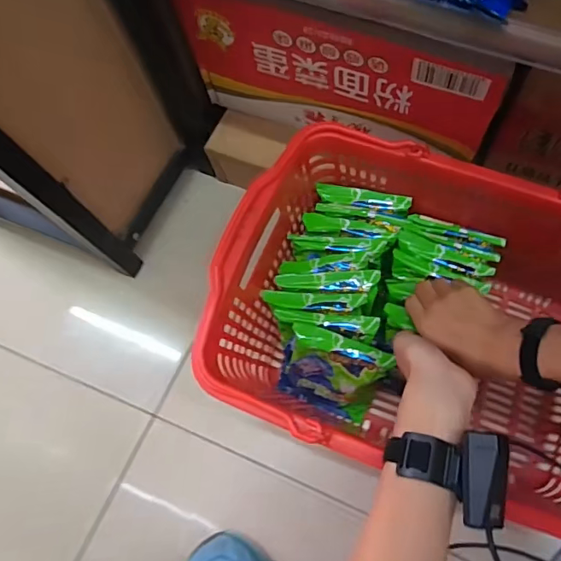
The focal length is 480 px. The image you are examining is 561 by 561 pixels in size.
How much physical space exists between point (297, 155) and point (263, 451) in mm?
421

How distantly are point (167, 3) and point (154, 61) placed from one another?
0.075 meters

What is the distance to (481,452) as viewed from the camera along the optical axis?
37.9 cm

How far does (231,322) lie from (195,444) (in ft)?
0.829

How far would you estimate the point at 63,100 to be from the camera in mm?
557

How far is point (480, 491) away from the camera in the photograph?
0.372 metres

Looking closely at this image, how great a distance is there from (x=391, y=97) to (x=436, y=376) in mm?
355

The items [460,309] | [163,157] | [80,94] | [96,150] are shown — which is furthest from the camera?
[163,157]

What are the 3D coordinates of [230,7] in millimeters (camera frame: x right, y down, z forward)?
(-61, -335, 570)

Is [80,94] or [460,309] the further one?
[80,94]

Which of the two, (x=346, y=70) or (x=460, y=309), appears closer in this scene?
(x=460, y=309)

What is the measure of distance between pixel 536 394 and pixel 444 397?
33.7cm

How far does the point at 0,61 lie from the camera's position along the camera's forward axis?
0.468m

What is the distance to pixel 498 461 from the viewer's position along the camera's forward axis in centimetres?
37.1

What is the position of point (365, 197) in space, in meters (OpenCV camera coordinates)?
(0.117, -0.114, 0.637)

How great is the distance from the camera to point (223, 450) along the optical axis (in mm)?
726

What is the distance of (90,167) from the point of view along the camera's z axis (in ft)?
2.078

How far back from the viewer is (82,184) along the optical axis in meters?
0.633

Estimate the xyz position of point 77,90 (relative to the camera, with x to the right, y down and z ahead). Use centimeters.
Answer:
(-22.8, -22.0, 56.7)

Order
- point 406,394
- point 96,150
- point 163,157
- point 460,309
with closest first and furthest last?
point 406,394
point 460,309
point 96,150
point 163,157

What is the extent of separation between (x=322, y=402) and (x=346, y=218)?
0.856ft

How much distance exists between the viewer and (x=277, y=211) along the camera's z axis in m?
0.584

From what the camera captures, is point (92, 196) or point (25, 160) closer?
point (25, 160)
